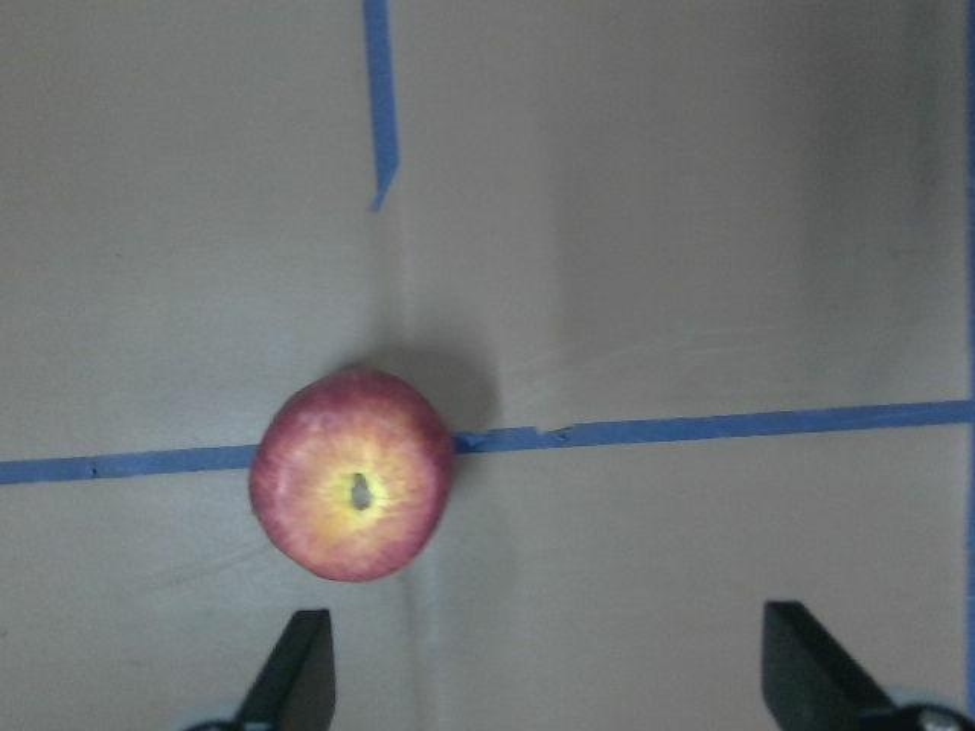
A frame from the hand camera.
With respect to the gripper, is the apple located on the left or on the right?
Left.

What's the camera depth reading for the apple?
24.3 centimetres.

